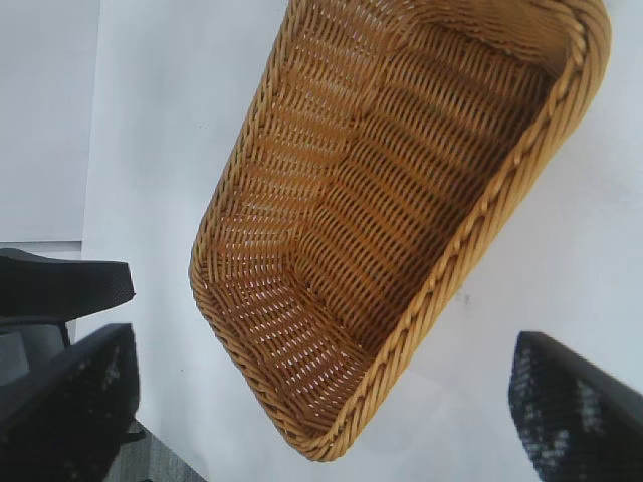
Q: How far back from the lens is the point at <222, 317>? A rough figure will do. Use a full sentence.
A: The camera sees the point at <222, 317> at a depth of 36 cm.
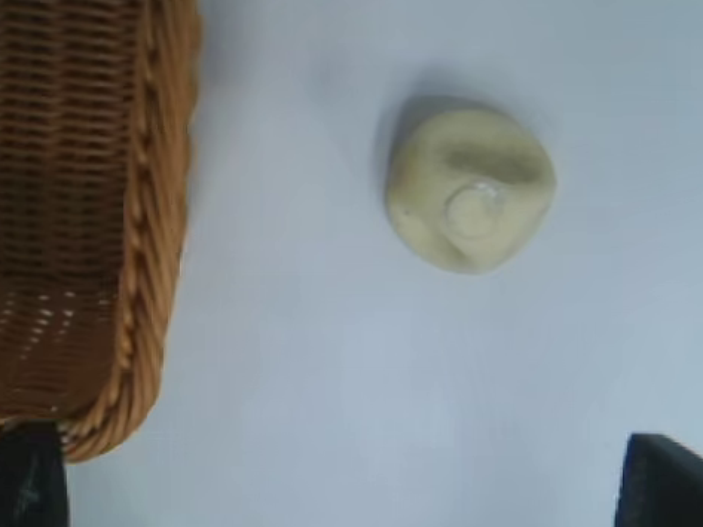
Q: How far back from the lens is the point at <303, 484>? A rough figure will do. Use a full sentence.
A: The camera sees the point at <303, 484> at a depth of 34 cm.
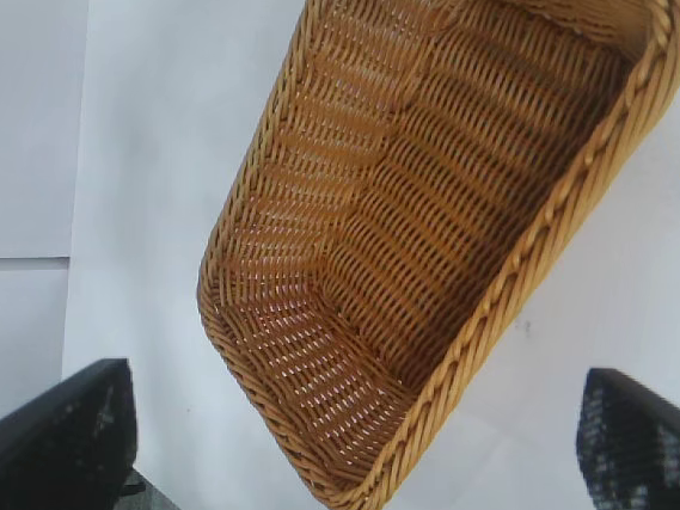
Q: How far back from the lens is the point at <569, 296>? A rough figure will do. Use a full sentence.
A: The camera sees the point at <569, 296> at a depth of 30 cm.
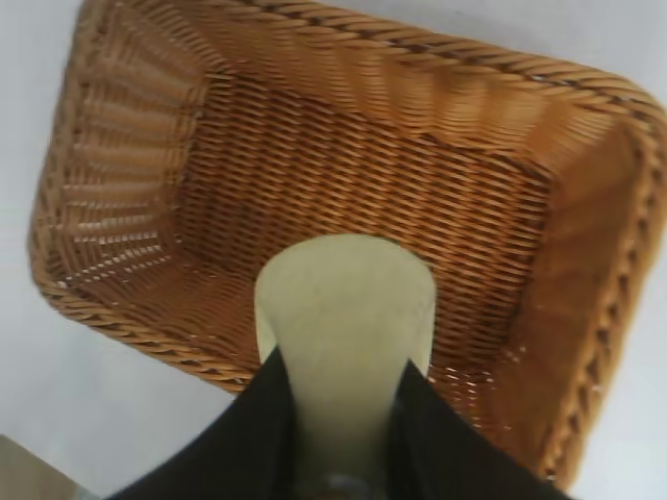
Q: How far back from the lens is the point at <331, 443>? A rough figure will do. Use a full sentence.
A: The camera sees the point at <331, 443> at a depth of 9 cm.
